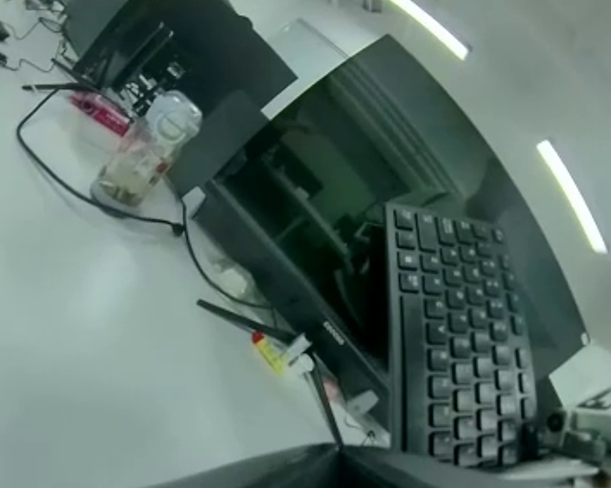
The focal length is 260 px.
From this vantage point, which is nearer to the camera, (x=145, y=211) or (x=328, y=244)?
(x=328, y=244)

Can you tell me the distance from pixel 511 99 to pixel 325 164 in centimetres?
62.0

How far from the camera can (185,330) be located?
0.971 ft

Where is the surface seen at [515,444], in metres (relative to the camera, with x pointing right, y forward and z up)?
(0.147, 0.111, -0.131)

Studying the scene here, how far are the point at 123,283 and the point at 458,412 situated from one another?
13.77 inches

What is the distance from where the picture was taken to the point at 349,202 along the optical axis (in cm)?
36.9

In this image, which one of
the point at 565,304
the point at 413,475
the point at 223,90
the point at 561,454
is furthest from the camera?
the point at 223,90

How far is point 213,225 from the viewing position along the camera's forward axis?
1.798 feet

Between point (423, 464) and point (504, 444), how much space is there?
4.64 inches

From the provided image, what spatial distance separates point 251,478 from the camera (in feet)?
0.20

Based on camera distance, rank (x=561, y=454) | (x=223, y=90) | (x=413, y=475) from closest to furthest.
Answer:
1. (x=413, y=475)
2. (x=561, y=454)
3. (x=223, y=90)

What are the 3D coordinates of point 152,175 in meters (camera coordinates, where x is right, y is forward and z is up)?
(-0.208, 0.347, 0.102)

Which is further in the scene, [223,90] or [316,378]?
[223,90]

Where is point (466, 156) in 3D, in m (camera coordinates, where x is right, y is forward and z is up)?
(0.220, 0.335, 0.135)

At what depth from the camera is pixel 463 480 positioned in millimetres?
48

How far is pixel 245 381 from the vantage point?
303 millimetres

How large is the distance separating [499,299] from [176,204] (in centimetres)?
58.0

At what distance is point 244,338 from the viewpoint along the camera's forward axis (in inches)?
14.78

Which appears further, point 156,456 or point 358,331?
point 358,331

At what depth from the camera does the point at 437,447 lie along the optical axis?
115 mm

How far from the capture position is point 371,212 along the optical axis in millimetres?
363

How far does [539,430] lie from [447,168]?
33.2cm

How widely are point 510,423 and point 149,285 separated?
39.6 cm
